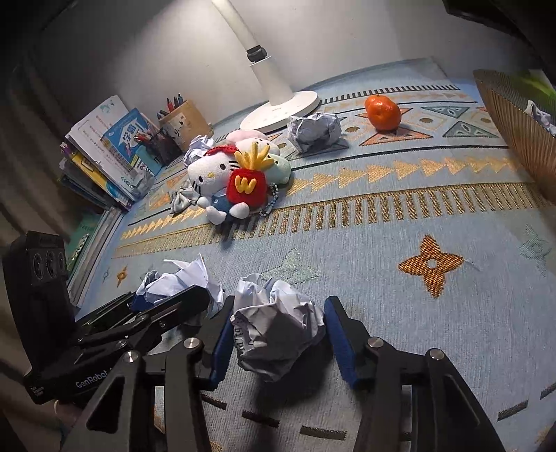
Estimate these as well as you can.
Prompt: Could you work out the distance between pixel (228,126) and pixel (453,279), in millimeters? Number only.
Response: 535

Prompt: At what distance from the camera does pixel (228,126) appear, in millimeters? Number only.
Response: 460

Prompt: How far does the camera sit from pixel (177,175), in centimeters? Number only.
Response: 41.5

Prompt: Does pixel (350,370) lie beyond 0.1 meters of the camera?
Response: no

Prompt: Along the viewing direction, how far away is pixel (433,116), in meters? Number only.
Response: 0.184

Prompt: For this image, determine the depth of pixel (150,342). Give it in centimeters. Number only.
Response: 9.9

